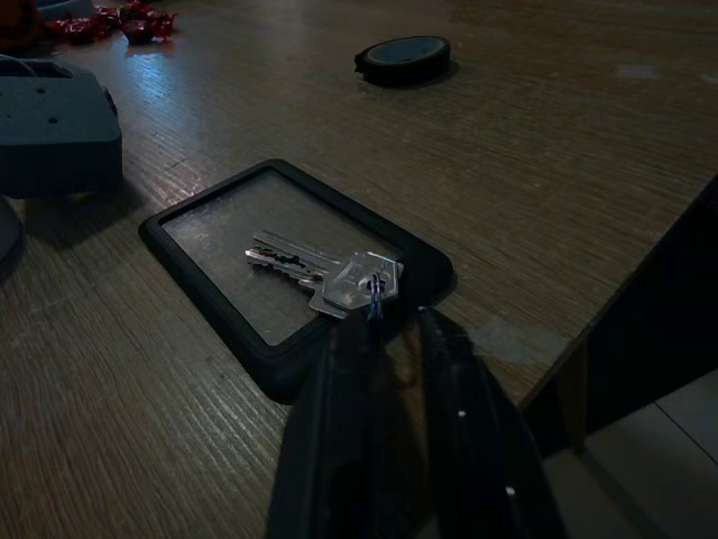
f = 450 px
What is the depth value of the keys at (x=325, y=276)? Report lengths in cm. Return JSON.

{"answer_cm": 14.0}

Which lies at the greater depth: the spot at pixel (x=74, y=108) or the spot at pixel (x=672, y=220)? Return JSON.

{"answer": "spot at pixel (x=74, y=108)"}

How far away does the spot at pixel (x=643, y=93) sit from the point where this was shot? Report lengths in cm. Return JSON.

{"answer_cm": 21.8}

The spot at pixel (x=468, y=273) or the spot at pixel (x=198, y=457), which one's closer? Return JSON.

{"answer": "spot at pixel (x=198, y=457)"}

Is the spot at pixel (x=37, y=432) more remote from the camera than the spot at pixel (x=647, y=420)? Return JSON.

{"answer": false}

